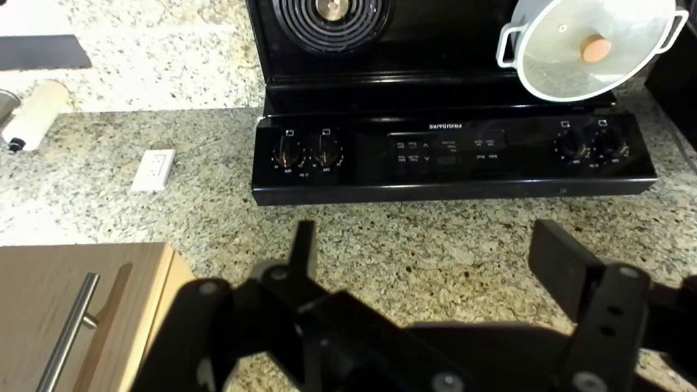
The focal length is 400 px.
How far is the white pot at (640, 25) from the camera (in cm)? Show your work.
True size ≈ 32.2 cm
Opposite edges: (497, 50), (666, 50)
Apparent size = 666 - 497 = 169 px
Depth = focal length * true size / apparent size = 400 * 32.2 / 169 = 76.2 cm
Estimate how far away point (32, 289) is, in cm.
40.0
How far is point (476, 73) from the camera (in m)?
0.911
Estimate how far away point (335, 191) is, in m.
0.776
